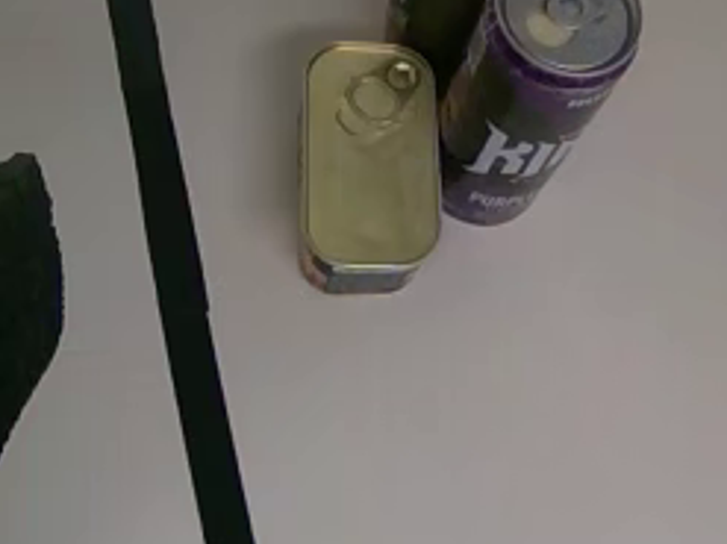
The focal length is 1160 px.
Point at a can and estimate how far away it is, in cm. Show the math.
Location: (554, 39)
Opposite edges: (466, 59), (592, 114)
Span in the image = sqrt((592 - 466)^2 + (114 - 59)^2) = 137 px
True span ≈ 5.1 cm
Depth = focal length * true span / span in the image = 1160 * 5.1 / 137 = 43.2 cm
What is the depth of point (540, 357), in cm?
51.0
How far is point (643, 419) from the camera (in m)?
0.510
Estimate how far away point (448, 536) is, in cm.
46.8
